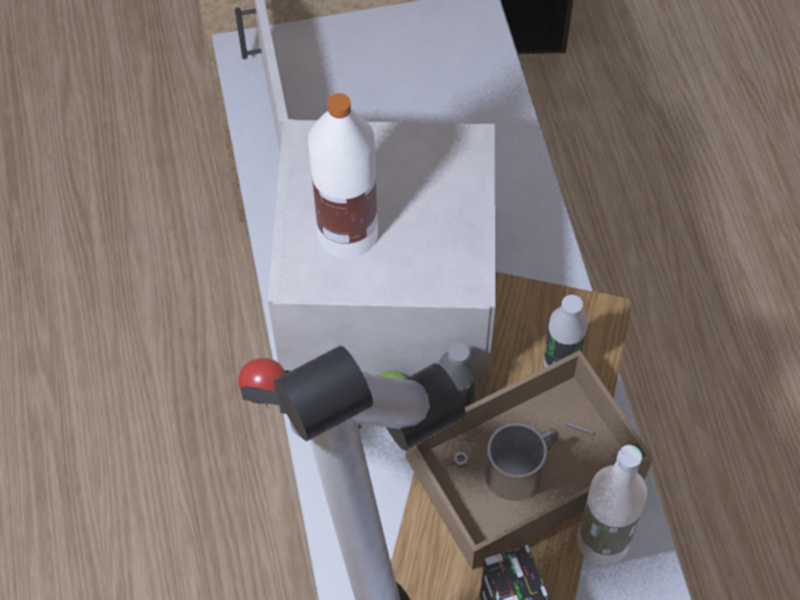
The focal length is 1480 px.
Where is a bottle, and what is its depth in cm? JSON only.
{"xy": [613, 509], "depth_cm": 197.9}
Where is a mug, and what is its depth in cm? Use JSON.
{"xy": [517, 460], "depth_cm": 222.2}
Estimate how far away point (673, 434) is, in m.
2.919
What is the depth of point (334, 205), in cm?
202.7
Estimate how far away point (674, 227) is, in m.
3.160
